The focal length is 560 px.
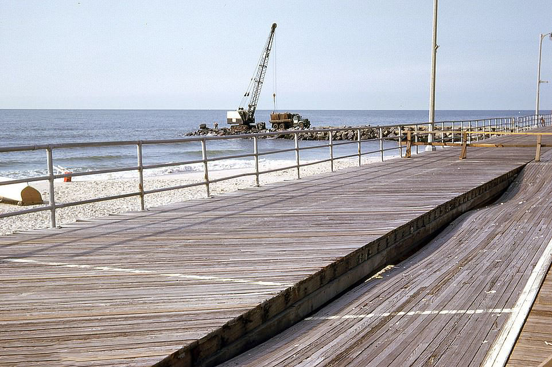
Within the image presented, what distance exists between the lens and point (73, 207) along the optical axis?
2017 centimetres

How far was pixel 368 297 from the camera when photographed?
4.41 meters

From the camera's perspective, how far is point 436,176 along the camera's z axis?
11.3 metres

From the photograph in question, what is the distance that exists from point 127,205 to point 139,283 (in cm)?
1685

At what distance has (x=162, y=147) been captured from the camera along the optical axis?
51719 millimetres

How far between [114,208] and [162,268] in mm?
15641

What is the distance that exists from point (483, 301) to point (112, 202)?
731 inches

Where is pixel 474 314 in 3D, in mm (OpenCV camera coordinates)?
(1398, 922, 3973)

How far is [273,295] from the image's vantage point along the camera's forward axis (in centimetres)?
389

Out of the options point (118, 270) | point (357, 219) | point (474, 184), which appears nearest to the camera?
point (118, 270)

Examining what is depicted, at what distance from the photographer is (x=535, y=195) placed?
386 inches

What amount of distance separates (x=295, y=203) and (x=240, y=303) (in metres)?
4.53

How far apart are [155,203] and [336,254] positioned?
16.0m

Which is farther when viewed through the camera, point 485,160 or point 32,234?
point 485,160

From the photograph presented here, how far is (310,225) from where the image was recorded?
6.52 metres

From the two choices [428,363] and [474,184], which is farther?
[474,184]

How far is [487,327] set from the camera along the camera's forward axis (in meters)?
3.72

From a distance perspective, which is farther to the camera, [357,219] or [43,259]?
[357,219]

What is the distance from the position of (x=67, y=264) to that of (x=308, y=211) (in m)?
3.38

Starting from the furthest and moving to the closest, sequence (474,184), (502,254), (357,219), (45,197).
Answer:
(45,197), (474,184), (357,219), (502,254)

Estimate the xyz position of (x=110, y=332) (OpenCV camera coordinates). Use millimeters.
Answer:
(-980, 881, 3344)

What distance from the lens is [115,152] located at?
45.9 m

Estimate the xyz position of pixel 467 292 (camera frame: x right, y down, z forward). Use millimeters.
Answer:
(1530, 867, 4504)
